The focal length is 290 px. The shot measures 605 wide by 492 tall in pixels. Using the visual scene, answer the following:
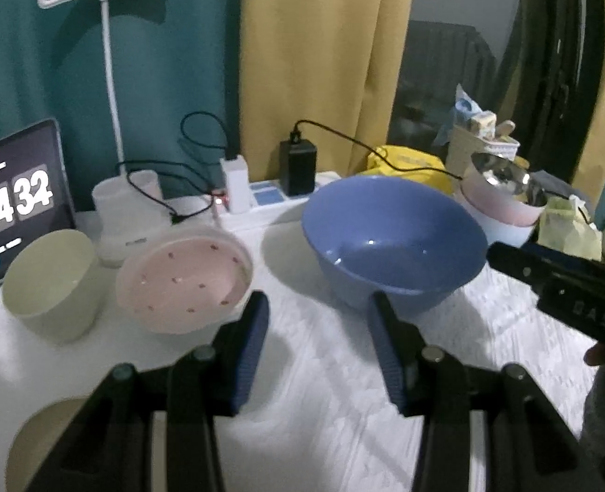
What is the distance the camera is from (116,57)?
0.224m

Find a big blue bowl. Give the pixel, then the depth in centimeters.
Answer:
(393,240), 31.4 centimeters

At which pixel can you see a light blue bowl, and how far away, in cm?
(506,232), 27.2 cm

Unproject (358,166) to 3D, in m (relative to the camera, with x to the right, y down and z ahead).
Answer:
(0.089, -0.127, 0.441)

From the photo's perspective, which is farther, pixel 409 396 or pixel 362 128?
pixel 362 128

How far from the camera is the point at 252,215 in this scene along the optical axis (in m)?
0.351

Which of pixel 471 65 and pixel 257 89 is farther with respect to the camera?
pixel 471 65

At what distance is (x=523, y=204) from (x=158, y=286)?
1.270 ft

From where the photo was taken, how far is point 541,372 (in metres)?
0.190

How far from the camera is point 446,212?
0.271 m

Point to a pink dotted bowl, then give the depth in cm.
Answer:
[185, 280], 27.3 cm

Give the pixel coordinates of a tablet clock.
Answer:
(0,212)

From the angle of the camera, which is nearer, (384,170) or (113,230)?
(113,230)

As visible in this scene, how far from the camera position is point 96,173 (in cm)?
31.5

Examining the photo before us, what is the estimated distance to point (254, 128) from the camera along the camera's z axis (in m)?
0.350

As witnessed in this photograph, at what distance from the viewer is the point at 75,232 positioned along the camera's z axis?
9.09 inches

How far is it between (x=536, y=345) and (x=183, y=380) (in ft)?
1.051

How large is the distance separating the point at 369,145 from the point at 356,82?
10.6 cm

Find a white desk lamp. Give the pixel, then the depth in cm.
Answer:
(108, 81), 22.4 cm

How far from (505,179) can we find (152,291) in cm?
44.1

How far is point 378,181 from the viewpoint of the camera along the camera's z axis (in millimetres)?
291

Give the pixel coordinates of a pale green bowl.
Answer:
[52,284]

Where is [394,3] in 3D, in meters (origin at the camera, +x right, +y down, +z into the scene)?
(0.115, -0.309, 0.254)
